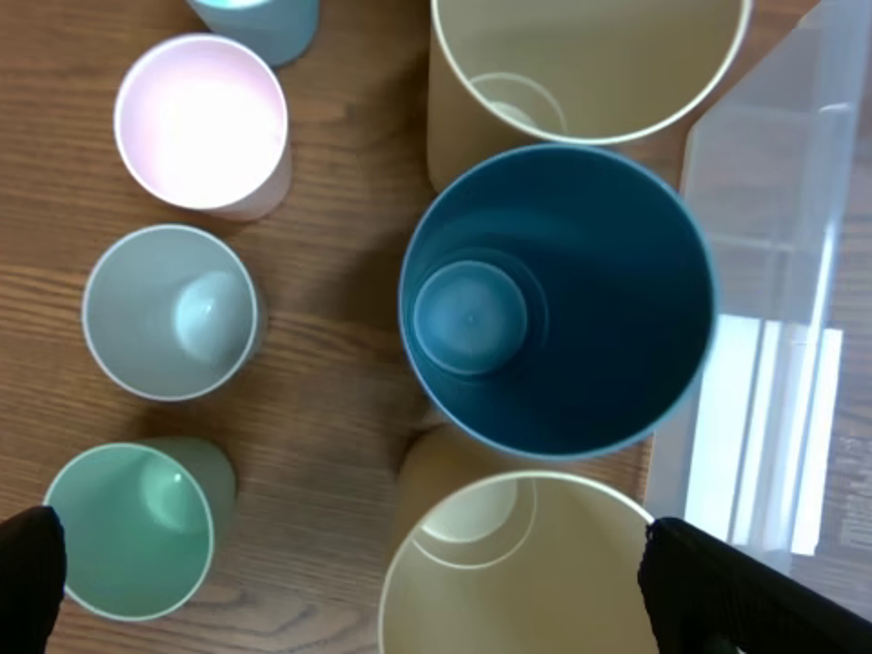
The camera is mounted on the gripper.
<question>To drag the big blue cup at 560,284 across to the mint cup at 140,496, does it go up or down in the image?</question>
<answer>down</answer>
<question>Which sideways direction, as seen in the image, moves the gripper toward the mint cup at 140,496?</question>
<answer>left</answer>
<question>in the frame, does the big blue cup at 560,284 sit left or right of the mint cup at 140,496?</question>
<answer>right</answer>
